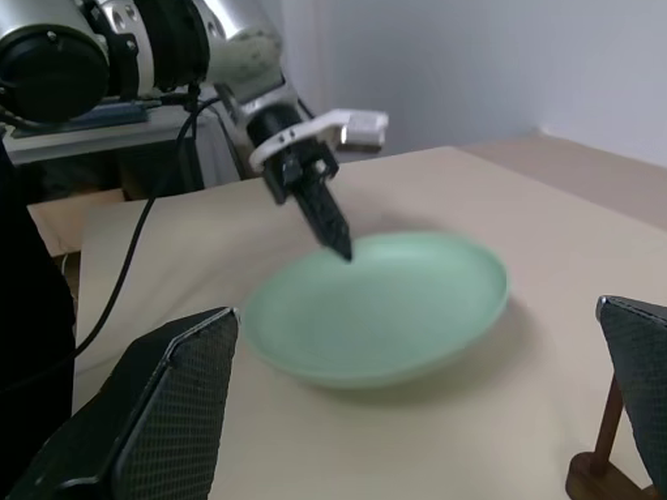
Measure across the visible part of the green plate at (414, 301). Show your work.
True size ≈ 19.6 cm
Edges: (250, 343), (507, 278)
Size in pixels = √((507 - 250)² + (343 - 278)²) = 265 px
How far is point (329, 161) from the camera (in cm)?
43.6
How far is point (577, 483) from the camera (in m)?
0.261
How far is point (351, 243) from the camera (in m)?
0.460
